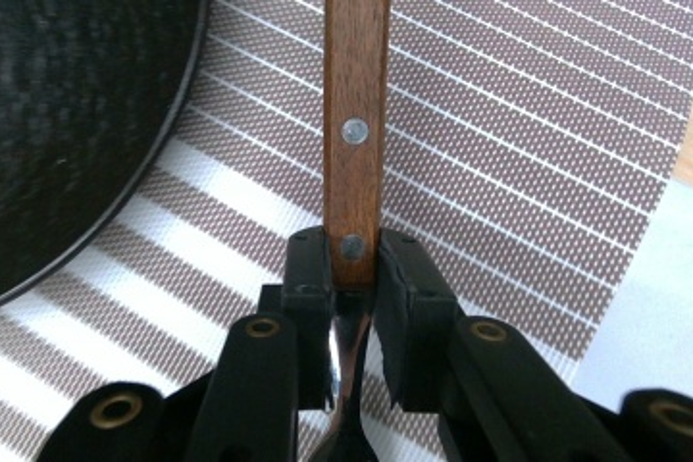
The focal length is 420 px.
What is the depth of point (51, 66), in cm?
13.7
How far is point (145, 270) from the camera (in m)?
0.137
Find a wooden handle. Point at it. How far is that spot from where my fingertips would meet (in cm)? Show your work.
Where the fingertips would meet: at (342, 263), depth: about 11.2 cm
Wooden handle: at (353, 66), depth: about 8.3 cm
Ahead = object depth - fingertip depth = 8.3 - 11.2 = -2.9 cm
Right of the fingertips: about 0.0 cm
Down from the fingertips: about -4.1 cm
Distance = sqrt(ahead^2 + right^2 + down^2) = sqrt((-2.9)^2 + 0.0^2 + (-4.1)^2) = 5.0 cm
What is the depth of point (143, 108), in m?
0.123
